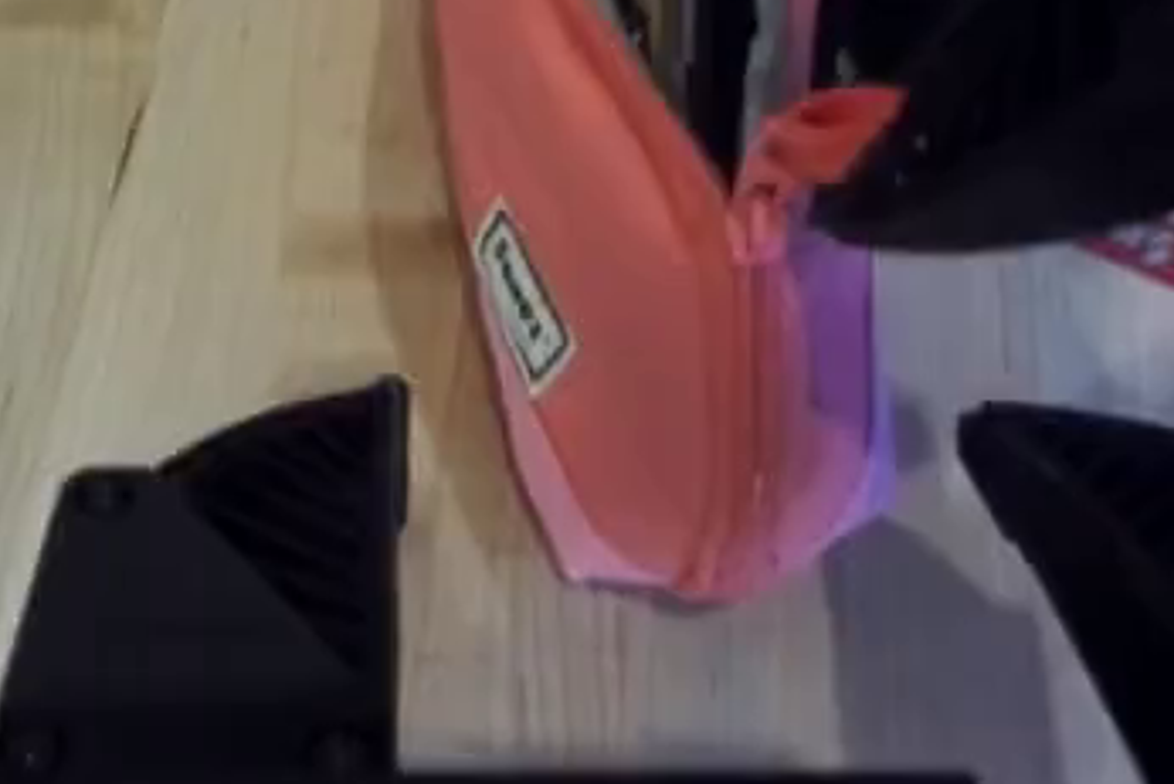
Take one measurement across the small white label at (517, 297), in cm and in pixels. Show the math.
True size: about 3.6 cm
Edges: (482, 225), (555, 375)
Apparent size = sqrt((555 - 482)^2 + (375 - 225)^2) = 167 px
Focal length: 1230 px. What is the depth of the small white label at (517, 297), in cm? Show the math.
Distance from the camera = focal length * true size / apparent size = 1230 * 3.6 / 167 = 26.5 cm
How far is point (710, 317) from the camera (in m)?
0.200
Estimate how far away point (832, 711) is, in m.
0.260
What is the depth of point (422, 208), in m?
0.310
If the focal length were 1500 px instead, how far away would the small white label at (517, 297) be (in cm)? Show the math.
Distance from the camera = focal length * true size / apparent size = 1500 * 3.6 / 167 = 32.3 cm
